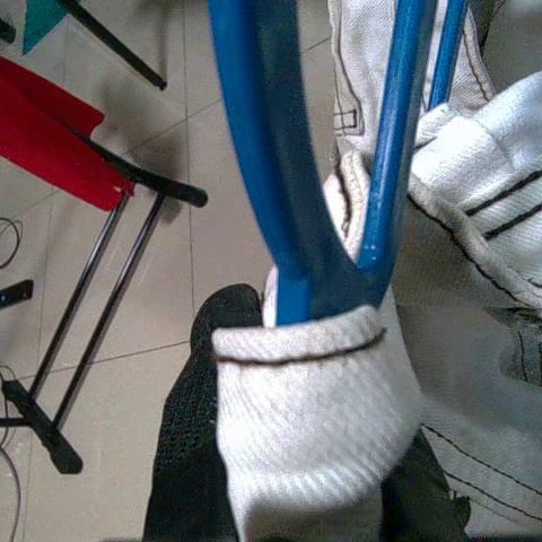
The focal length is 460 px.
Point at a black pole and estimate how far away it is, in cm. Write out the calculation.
Pixel: (150, 220)
Edges: (55, 425), (163, 195)
Span in pixels = √((163 - 55)² + (425 - 195)²) = 254 px
Real span ≈ 58.0 cm
Depth = focal length × real span / span in pixels = 460 × 58.0 / 254 = 105.0 cm
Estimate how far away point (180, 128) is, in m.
1.081
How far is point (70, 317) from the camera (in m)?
1.125
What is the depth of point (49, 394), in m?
1.110
